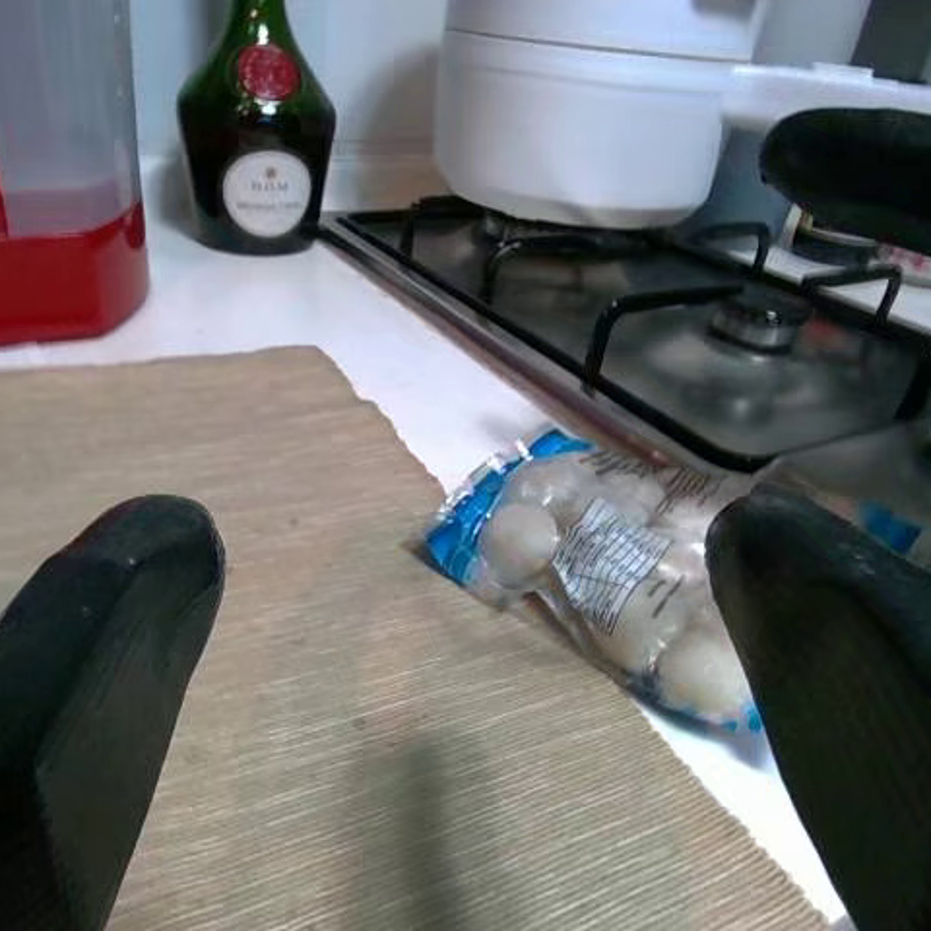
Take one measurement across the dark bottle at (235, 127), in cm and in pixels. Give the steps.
Real size ≈ 9.7 cm
Opposite edges: (181, 127), (334, 127)
Size in pixels = 334 − 181 = 153 px
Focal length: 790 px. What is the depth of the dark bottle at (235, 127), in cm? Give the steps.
Depth = focal length × real size ÷ size in pixels = 790 × 9.7 ÷ 153 = 50.1 cm
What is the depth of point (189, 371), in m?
0.364
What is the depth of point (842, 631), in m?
0.074
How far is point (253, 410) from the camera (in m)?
0.335
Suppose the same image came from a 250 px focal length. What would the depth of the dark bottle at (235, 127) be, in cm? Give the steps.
Depth = focal length × real size ÷ size in pixels = 250 × 9.7 ÷ 153 = 15.8 cm
